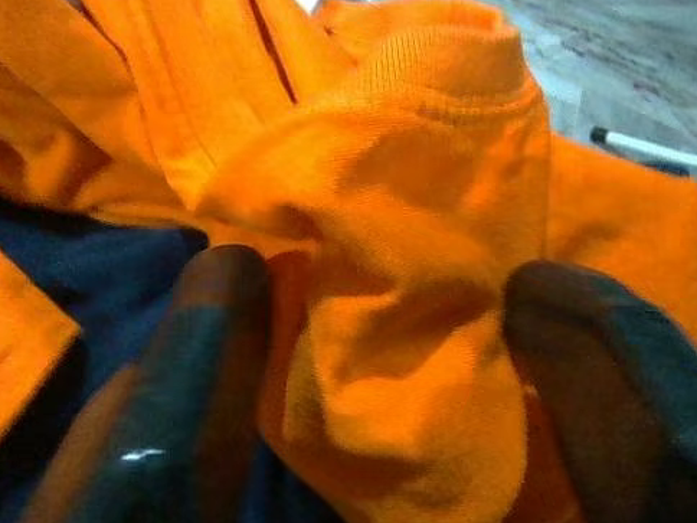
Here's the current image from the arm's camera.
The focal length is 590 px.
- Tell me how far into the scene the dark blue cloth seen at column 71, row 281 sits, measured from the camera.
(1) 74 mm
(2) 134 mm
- (2)
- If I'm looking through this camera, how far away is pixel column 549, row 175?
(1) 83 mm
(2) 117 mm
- (2)
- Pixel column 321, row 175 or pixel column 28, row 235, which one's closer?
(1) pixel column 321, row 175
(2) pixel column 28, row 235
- (1)
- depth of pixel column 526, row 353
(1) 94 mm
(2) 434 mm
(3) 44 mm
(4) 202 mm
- (1)
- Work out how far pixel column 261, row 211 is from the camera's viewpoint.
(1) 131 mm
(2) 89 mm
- (2)
